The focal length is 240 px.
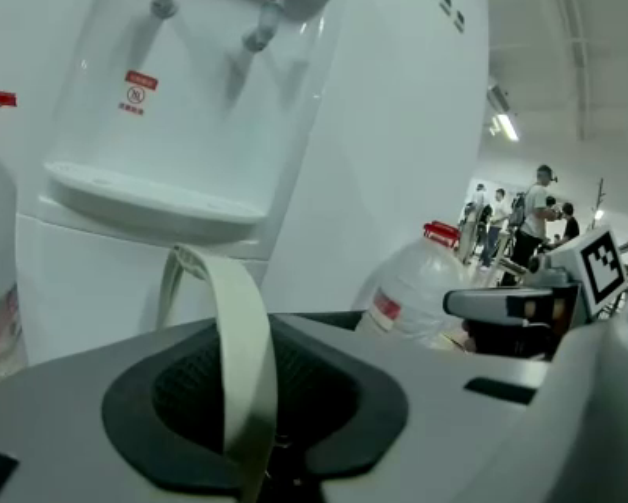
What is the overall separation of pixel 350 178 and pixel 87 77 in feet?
2.07

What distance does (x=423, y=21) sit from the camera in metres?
0.61

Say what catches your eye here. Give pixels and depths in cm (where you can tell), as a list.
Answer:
- dispenser [201,126]: 20.6 cm
- strap [234,345]

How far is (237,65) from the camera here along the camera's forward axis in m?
0.20

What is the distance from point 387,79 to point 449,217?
0.72 m

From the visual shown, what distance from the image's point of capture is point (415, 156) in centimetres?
79.0

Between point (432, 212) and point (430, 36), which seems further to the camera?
point (432, 212)

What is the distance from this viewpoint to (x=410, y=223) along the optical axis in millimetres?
911

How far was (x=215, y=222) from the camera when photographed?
0.720ft

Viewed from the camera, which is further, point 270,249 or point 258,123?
point 270,249

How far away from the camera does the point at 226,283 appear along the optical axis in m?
0.09

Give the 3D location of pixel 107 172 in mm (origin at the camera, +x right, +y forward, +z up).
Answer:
(-200, 165, 73)

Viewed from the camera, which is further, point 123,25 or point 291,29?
point 291,29

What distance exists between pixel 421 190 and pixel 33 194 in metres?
1.02

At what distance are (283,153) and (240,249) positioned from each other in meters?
0.12

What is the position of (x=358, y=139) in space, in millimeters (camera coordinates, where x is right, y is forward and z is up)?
(136, 624, 305)

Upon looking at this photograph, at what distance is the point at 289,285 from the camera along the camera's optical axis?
2.283 ft

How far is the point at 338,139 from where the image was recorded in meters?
0.59
